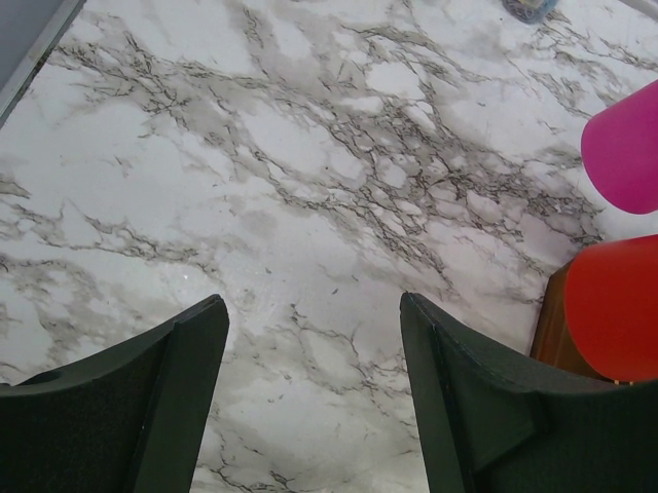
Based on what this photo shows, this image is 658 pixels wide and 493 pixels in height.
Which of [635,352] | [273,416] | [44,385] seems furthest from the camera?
[273,416]

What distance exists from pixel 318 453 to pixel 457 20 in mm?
432

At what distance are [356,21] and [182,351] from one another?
38.0cm

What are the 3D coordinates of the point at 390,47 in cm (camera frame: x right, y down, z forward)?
(5.6, -19.8, 38.8)

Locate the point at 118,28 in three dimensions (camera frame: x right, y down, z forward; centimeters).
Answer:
(-17.6, -18.4, 32.8)

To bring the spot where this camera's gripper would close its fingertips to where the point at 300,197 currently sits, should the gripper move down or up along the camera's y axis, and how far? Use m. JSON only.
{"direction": "up", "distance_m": 0.063}

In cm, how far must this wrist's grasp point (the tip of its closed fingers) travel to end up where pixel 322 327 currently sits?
16.9

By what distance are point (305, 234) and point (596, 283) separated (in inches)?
7.92

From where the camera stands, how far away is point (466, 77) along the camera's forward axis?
1.317ft

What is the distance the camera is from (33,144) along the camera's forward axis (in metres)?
0.293

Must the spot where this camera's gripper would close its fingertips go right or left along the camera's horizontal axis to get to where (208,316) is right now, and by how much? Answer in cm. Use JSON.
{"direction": "left", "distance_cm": 3.2}

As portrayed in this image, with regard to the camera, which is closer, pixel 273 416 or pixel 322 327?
pixel 273 416

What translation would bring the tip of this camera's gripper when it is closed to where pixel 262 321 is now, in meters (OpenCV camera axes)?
(-0.046, 0.034, 0.155)

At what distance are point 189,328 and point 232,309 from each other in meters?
0.196

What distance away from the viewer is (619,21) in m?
0.476

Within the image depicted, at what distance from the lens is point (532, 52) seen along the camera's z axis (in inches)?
16.95

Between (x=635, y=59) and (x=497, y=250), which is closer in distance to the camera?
(x=497, y=250)

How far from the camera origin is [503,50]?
42.2 centimetres

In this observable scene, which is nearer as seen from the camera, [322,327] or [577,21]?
[322,327]

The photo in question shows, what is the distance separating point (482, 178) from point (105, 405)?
1.221ft

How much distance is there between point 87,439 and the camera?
0.063 m

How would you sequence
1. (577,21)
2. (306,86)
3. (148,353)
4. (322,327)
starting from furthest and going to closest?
(577,21) → (306,86) → (322,327) → (148,353)

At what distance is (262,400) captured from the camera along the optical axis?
292 mm

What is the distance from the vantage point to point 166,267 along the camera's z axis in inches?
11.66

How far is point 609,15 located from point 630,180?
0.354 metres

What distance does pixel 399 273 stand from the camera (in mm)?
338

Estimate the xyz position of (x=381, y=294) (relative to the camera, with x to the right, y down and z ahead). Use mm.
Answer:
(40, 35, 331)
